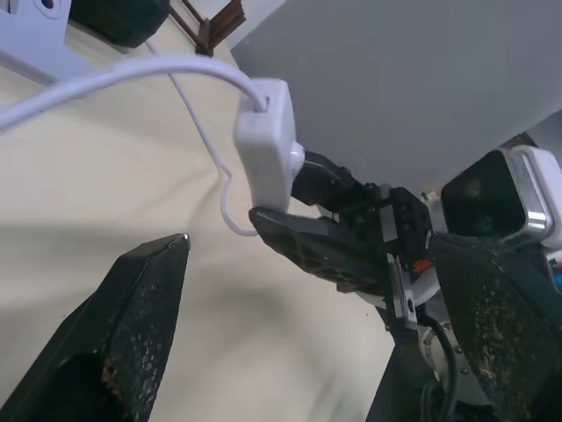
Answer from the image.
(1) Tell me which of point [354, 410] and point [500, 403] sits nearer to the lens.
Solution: point [500, 403]
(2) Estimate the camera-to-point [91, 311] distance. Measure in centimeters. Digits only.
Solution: 6.1
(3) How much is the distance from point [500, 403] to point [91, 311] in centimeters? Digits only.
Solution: 8.2
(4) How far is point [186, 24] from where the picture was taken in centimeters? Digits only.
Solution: 54.4
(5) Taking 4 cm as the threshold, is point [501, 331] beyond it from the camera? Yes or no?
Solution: Yes.
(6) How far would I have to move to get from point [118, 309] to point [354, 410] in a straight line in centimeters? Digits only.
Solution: 36.7
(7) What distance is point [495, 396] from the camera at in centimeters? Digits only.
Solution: 7.1
